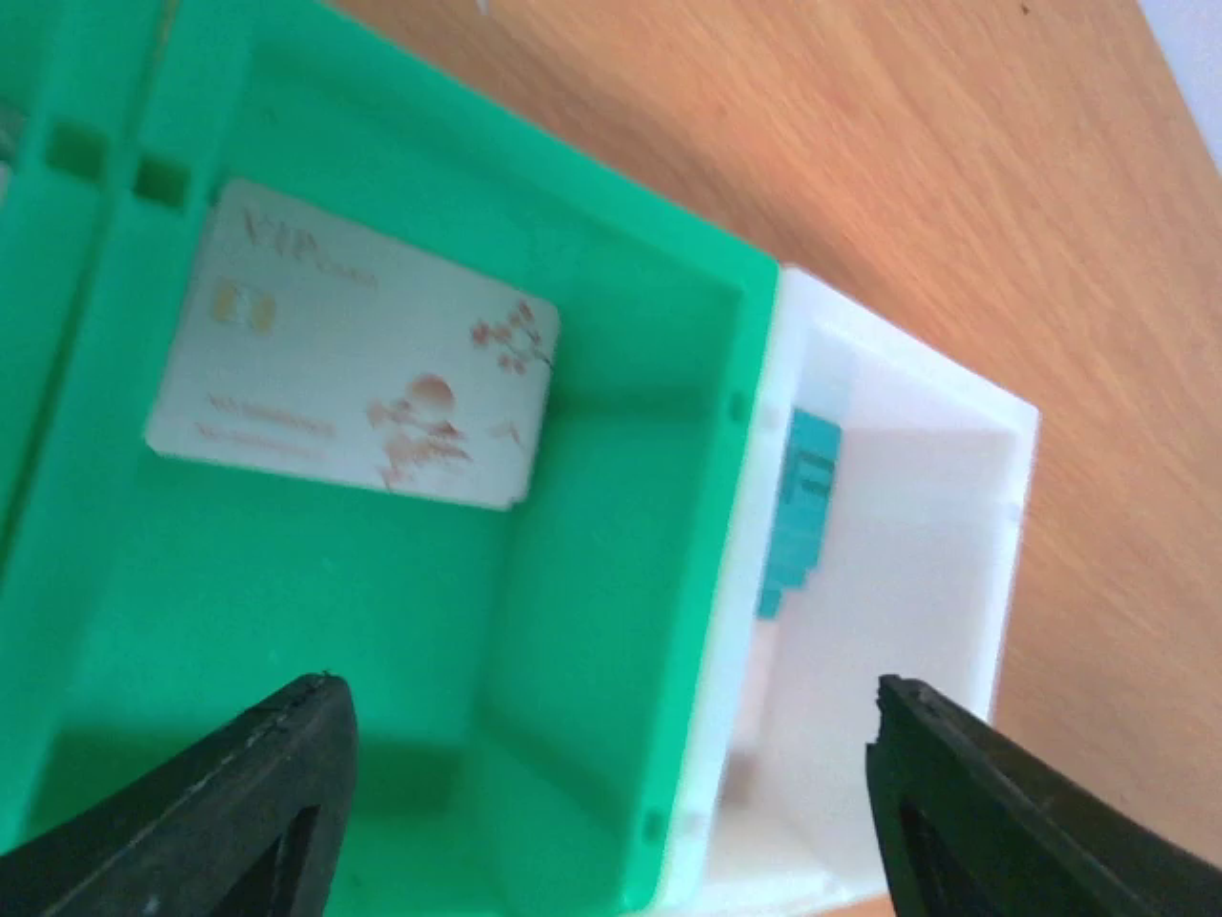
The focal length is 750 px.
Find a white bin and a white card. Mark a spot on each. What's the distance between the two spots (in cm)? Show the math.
White bin: pixel (905, 593), depth ≈ 24.4 cm
White card: pixel (340, 354), depth ≈ 17.3 cm
Gap in the image plane ≈ 17.4 cm
Depth gap = 24.4 - 17.3 = 7.1 cm
Straight-line distance = sqrt(gap in the image plane^2 + depth gap^2) = sqrt(17.4^2 + 7.1^2) = 18.8 cm
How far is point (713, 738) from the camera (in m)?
0.159
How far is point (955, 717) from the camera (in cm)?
8.0
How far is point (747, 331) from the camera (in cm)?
16.2
